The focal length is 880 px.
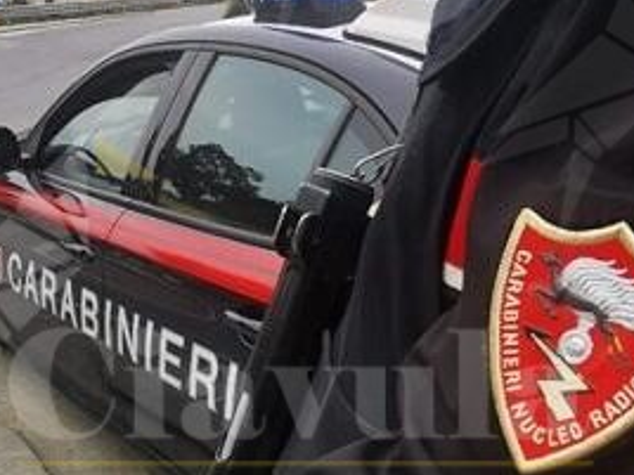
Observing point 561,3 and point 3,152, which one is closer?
point 561,3

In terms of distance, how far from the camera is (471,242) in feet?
2.08

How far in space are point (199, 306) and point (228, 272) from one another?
144 millimetres

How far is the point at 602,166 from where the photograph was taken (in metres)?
0.56

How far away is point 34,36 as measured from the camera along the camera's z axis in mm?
14193

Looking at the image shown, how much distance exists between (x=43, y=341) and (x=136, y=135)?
870mm

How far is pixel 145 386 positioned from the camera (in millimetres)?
2433

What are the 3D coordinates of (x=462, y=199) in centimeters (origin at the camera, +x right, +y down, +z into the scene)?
(12, -3, 77)

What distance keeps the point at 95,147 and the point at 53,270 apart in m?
0.41

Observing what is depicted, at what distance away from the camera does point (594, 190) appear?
0.55m

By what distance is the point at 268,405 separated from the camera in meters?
1.13

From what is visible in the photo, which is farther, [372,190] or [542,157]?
[372,190]

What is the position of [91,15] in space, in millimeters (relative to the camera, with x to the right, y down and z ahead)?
(-4220, -4130, 16486)

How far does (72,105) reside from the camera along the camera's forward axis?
2.91 m

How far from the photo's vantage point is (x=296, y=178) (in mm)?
2056

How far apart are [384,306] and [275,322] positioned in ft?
1.04

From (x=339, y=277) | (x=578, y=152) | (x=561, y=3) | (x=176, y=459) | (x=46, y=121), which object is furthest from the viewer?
(x=46, y=121)

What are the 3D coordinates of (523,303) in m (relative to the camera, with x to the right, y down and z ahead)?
(0.14, 0.04, 0.59)

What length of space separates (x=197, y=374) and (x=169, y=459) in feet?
1.41

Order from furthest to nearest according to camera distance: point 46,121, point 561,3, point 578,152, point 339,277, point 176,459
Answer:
point 46,121 > point 176,459 > point 339,277 > point 561,3 > point 578,152

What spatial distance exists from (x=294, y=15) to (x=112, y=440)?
4.87 ft

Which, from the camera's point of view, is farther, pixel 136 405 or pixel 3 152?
pixel 3 152

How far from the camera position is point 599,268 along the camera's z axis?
55 centimetres
